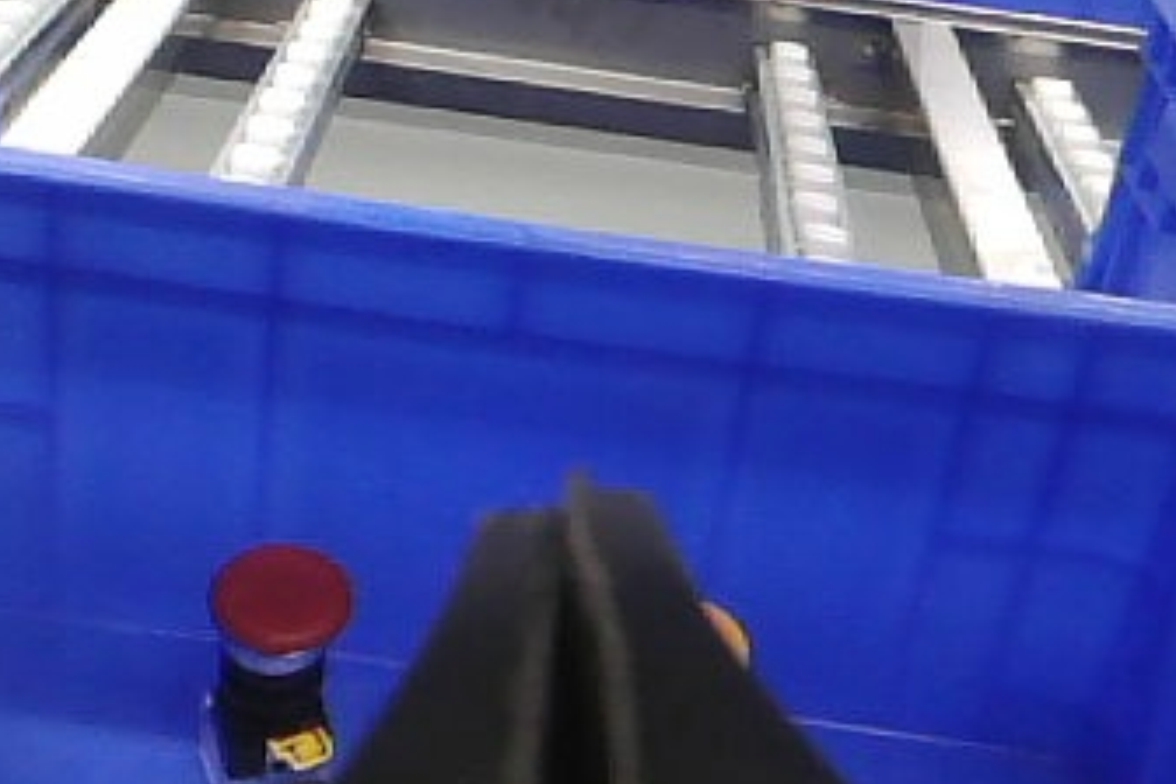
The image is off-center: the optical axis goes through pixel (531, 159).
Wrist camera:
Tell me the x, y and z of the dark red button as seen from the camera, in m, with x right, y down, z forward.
(-0.067, 0.119, 0.465)
